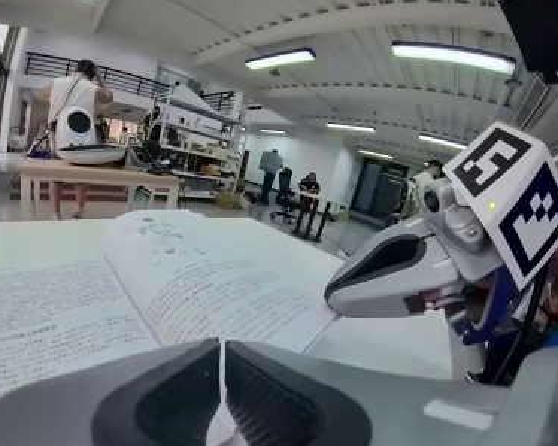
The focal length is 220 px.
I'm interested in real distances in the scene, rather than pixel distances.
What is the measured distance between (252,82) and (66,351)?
5.891 metres

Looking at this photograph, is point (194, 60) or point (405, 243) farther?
point (194, 60)

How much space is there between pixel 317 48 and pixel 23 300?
13.342 ft

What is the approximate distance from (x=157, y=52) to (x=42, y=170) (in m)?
3.986

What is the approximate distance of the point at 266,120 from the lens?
6210 mm

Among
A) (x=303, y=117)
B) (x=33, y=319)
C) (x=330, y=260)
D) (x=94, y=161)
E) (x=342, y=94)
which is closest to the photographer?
(x=33, y=319)

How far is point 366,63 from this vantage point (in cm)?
312.1

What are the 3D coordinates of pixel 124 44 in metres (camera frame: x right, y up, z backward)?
(-2.440, 3.226, -2.729)

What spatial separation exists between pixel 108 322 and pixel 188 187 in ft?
15.110

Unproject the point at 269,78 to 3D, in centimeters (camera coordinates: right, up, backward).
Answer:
(-8.0, 310.7, -446.7)

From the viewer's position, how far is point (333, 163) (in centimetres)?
639.5

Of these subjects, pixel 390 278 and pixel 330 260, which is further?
pixel 330 260

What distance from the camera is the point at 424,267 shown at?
15.7 cm

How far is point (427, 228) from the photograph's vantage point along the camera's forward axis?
18.6 cm

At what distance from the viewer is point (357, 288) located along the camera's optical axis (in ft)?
0.575

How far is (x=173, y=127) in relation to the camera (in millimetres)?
3688

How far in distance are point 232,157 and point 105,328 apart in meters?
4.985

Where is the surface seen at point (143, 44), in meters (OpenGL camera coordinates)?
(-2.178, 3.297, -2.952)

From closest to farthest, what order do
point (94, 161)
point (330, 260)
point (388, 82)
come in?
point (330, 260) → point (94, 161) → point (388, 82)

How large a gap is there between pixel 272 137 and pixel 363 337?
21.476ft

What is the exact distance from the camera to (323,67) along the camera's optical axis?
11.858ft

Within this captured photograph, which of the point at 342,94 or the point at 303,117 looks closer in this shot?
the point at 342,94

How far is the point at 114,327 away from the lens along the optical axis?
0.136 m
